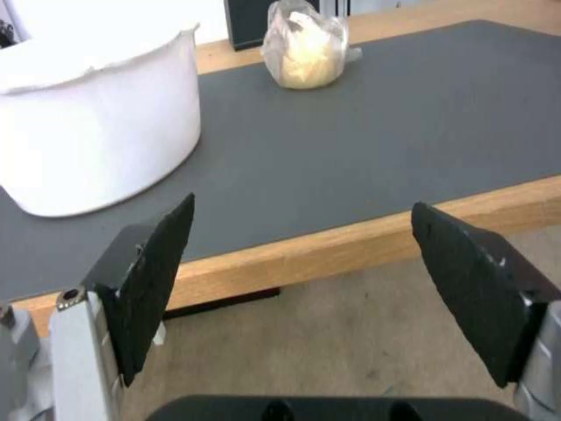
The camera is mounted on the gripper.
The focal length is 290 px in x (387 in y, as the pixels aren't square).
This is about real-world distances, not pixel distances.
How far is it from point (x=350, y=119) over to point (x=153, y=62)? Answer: The distance is about 207 millimeters.
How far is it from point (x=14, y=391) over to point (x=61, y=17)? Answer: The distance is about 884 millimeters.
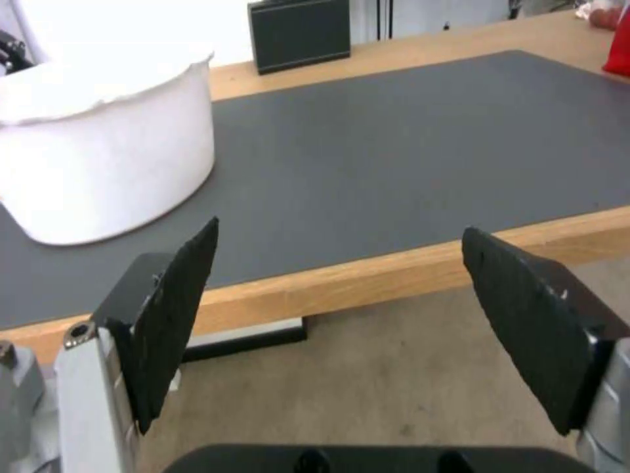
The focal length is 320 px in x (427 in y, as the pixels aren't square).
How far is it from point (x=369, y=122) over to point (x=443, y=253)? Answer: The distance is about 212 millimeters.
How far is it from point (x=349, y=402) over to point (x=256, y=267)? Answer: The distance is about 856 millimeters.
